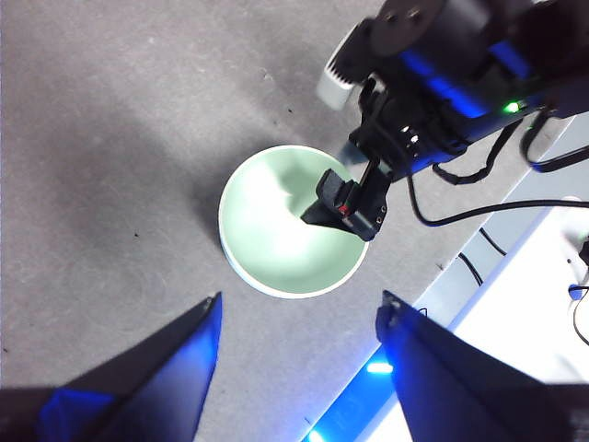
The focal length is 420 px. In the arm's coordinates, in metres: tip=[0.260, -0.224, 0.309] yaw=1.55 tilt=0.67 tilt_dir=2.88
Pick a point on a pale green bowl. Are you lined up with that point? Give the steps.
Pale green bowl: pixel (289, 258)
Where the gripper would land if it went straight down: (247, 333)
Gap right in the image ≈ 0.039 m
Gap up in the image ≈ 0.074 m
Image right, in the arm's axes = (cos(yaw), sin(yaw)) = (cos(1.55), sin(1.55)) = (0.021, 1.000)
Image up, in the arm's axes = (-sin(yaw), cos(yaw)) = (-1.000, 0.021)
Move = gap right × image right + gap up × image up = 0.039 × (0.021, 1.000) + 0.074 × (-1.000, 0.021) = (-0.073, 0.041) m
New position = tip + move = (0.260, -0.224) + (-0.073, 0.041) = (0.187, -0.183) m
Length of the move = √((-0.073)² + 0.041²) = 0.084 m
Lined up (within 0.02 m)? 0.084 ≥ 0.02, so no
